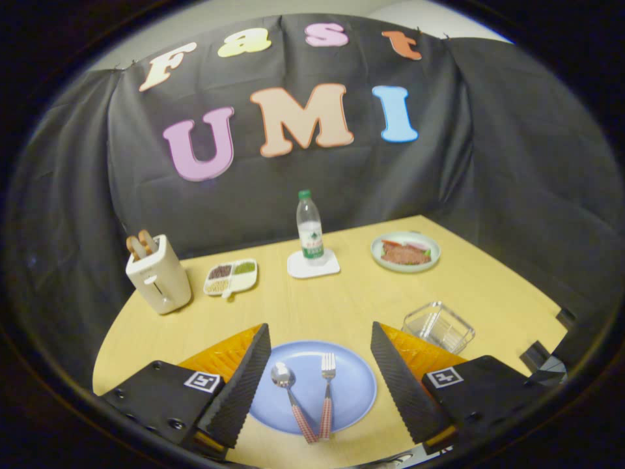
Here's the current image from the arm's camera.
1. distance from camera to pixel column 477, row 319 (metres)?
0.294 metres.
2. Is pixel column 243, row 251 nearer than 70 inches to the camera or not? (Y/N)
Y.
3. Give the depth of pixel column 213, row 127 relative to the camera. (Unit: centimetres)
62.6 centimetres.
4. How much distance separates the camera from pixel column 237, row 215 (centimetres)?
77.7 centimetres.
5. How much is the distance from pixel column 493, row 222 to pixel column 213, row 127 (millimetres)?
1277 millimetres.
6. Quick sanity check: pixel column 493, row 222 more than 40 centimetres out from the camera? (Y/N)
Y.
